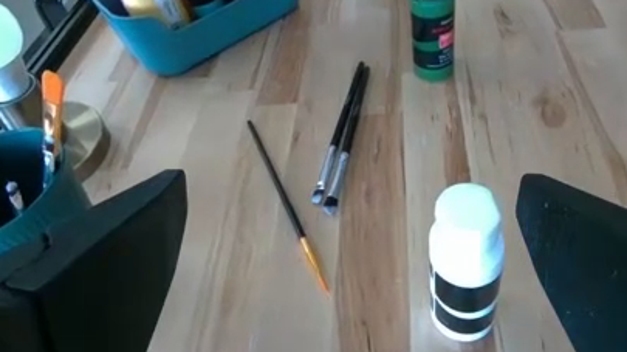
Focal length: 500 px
Input: Where would you grab the white-capped bottle near (x=466, y=230), its left or right side, to pull it in toward the middle of the image?
Output: left
Input: To approach the white-capped bottle near (x=466, y=230), should a gripper at the image's centre head right or left in the picture?
Output: right
